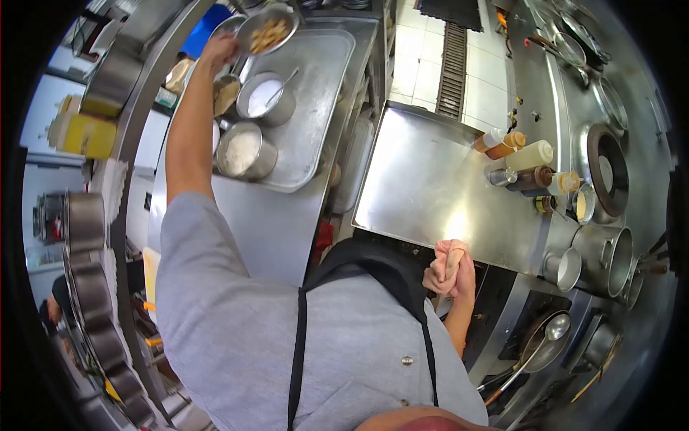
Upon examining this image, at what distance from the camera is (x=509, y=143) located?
47.1cm

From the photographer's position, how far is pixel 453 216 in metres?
0.645

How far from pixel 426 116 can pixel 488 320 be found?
2.615 feet

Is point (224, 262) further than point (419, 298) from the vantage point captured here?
No

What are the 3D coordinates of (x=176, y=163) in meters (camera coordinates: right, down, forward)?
(-0.240, -0.080, 0.231)

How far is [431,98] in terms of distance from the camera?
4.301 feet

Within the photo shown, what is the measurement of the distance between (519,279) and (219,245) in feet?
2.865

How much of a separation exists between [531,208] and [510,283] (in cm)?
28.5

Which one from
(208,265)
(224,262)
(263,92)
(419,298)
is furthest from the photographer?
(263,92)

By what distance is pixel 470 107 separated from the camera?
4.253 ft

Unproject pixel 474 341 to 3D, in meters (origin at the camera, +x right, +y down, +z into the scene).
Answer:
(0.536, 0.511, 0.723)

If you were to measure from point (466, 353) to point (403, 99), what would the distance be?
5.072 feet

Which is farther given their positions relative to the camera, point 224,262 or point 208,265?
point 224,262

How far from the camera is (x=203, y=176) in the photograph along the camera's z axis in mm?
262

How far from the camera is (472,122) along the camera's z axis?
50.66 inches

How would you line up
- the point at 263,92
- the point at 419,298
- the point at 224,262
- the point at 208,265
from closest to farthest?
1. the point at 208,265
2. the point at 224,262
3. the point at 419,298
4. the point at 263,92

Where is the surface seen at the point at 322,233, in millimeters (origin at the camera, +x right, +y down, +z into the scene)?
(-98, 44, 811)

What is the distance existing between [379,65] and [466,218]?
2.527 feet

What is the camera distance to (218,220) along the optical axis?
0.733 feet

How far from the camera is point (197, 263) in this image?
165mm

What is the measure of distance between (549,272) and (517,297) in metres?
0.156

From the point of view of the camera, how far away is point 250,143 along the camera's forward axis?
1.406ft

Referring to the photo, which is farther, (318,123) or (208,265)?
(318,123)
